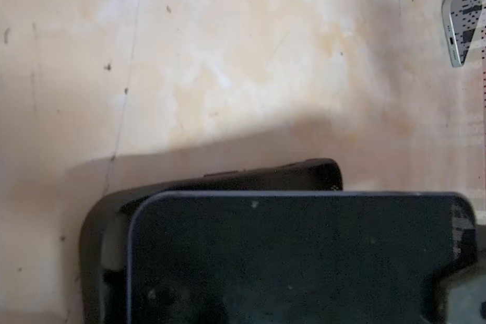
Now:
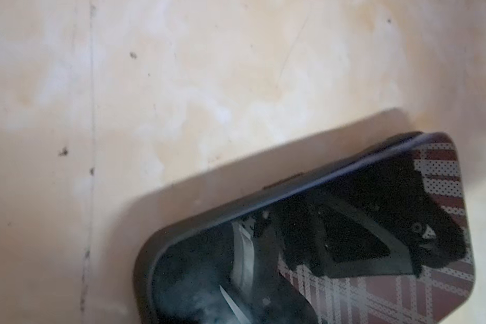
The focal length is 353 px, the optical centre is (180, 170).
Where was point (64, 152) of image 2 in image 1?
[108, 67]
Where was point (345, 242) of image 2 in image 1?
moved
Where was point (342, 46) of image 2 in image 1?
[309, 60]
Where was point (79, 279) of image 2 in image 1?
[103, 177]
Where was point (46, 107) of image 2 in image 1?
[100, 25]
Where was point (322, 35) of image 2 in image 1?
[297, 46]
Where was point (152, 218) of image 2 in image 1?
[164, 145]
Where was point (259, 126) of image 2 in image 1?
[247, 100]
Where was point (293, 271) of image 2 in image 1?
moved
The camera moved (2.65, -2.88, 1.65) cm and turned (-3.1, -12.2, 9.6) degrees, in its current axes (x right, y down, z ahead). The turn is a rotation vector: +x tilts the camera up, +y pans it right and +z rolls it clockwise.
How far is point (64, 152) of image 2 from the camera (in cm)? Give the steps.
Match in image 1: (108, 67)
Lens distortion: small, but non-square pixels can throw off triangulation
Depth by eye ≈ 9.3 cm
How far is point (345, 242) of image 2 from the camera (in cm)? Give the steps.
Match in image 1: it moved, so can't triangulate
Depth by eye ≈ 12.3 cm
